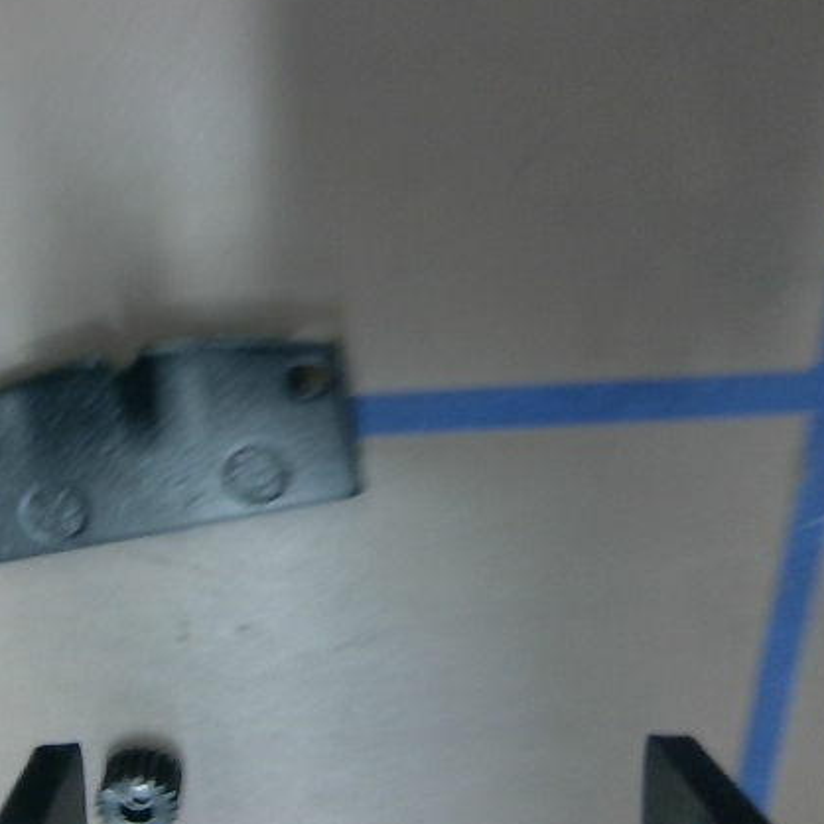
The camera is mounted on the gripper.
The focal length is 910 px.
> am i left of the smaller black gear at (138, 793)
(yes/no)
no
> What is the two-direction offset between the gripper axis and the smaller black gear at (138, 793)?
0.056 metres to the left and 0.058 metres down
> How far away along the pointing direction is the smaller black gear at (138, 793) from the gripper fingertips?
roughly 0.097 metres
